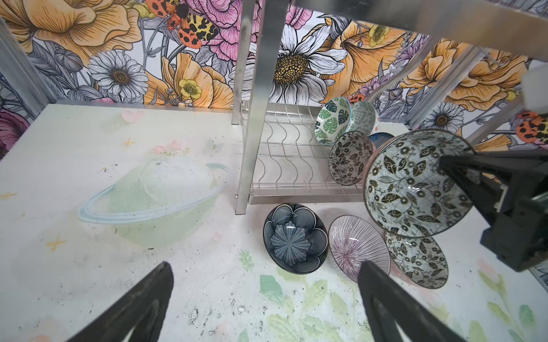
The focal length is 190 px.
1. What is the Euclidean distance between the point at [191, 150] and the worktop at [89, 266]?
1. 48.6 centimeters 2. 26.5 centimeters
2
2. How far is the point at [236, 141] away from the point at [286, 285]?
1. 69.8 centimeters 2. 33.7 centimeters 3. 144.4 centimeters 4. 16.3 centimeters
2
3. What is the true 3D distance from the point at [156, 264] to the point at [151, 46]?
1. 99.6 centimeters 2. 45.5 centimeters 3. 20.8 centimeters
2
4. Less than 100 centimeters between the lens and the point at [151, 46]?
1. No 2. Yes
2
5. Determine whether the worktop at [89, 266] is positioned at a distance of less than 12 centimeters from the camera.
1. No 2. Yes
1
